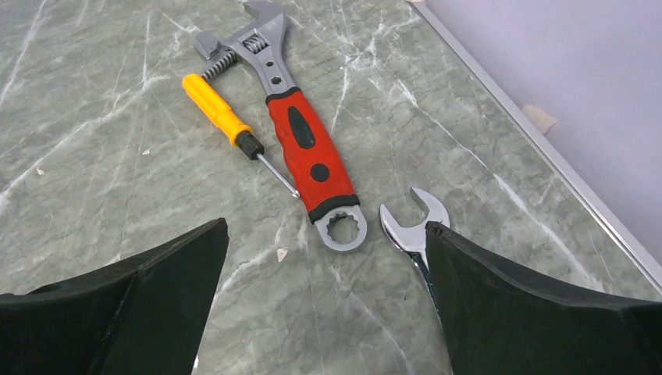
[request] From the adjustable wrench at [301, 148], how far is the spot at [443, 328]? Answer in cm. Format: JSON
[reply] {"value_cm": 15.1}
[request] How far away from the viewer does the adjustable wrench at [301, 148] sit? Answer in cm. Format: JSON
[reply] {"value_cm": 23.6}
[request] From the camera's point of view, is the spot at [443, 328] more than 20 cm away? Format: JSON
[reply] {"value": false}
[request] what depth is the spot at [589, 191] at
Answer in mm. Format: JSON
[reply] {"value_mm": 238}
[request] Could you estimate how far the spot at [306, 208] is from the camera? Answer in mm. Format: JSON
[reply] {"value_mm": 229}
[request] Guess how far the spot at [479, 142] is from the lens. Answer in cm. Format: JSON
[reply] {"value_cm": 25.3}
